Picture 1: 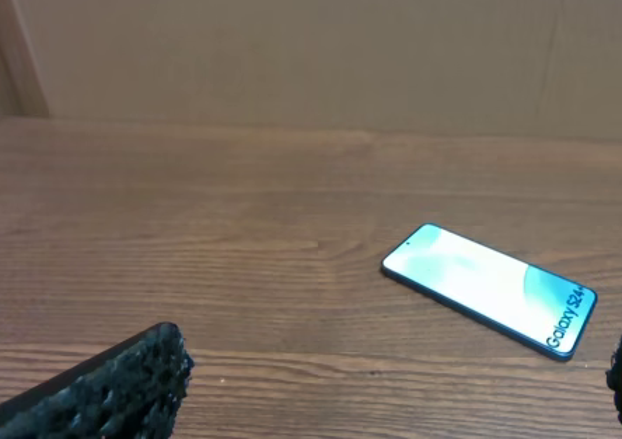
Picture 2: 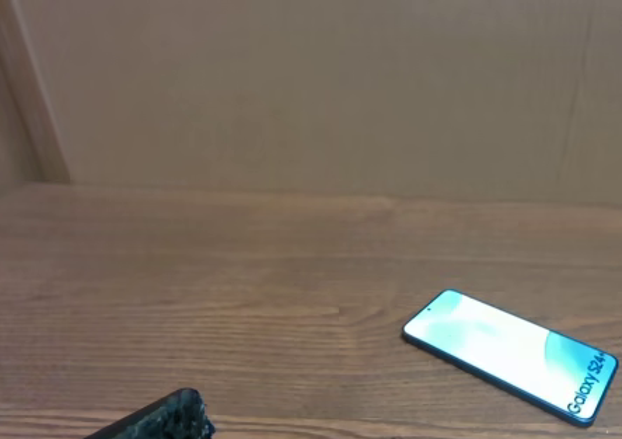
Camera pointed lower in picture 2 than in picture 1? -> no
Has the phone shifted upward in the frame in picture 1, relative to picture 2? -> yes
